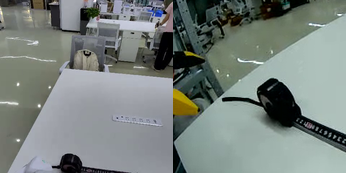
Looking at point (259, 37) and point (306, 150), the camera sits closer to point (306, 150).
The camera's distance to point (295, 39) is greater than its distance to the black tape measure @ (279, 100) by 2.61 m.
The straight-line distance between the black tape measure @ (279, 100) and point (295, 39) is 2.78 m.
Point (210, 133) appears at a camera distance of 0.46 m.
Comparing point (259, 75) and point (216, 52), the smaller distance from the camera belongs to point (259, 75).
